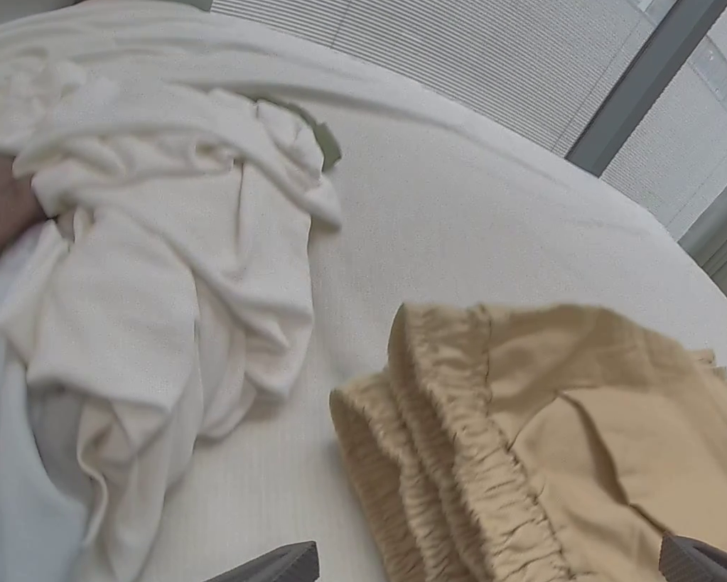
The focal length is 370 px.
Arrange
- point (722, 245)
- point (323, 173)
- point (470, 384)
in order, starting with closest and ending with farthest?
point (470, 384) → point (323, 173) → point (722, 245)

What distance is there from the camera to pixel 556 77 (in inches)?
42.56

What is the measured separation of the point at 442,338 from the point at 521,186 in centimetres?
47.4

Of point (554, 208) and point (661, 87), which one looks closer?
point (554, 208)

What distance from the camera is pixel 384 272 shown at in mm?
235

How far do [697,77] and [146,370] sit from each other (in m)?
1.672

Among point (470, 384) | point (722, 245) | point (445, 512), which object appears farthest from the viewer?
point (722, 245)

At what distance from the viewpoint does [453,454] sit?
10.0 centimetres

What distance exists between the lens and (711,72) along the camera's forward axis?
0.876 meters

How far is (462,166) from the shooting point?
18.10 inches

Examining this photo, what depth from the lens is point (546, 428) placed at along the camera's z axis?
0.125 metres

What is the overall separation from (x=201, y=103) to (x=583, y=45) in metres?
1.343

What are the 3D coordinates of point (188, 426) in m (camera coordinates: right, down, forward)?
(-0.055, 0.038, 0.106)

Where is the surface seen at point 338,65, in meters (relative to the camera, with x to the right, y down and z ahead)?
(-0.069, -0.433, 0.688)

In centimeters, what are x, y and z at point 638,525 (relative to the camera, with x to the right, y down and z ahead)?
(9.3, 8.2, 8.6)

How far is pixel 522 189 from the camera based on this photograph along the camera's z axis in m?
0.501

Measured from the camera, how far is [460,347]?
122 mm

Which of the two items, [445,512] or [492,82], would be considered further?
[492,82]

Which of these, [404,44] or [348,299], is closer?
[348,299]

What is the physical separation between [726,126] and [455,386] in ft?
5.883

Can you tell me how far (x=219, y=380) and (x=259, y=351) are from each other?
2.2cm

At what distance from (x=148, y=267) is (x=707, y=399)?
13.46 inches

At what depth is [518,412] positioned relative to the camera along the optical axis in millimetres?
125
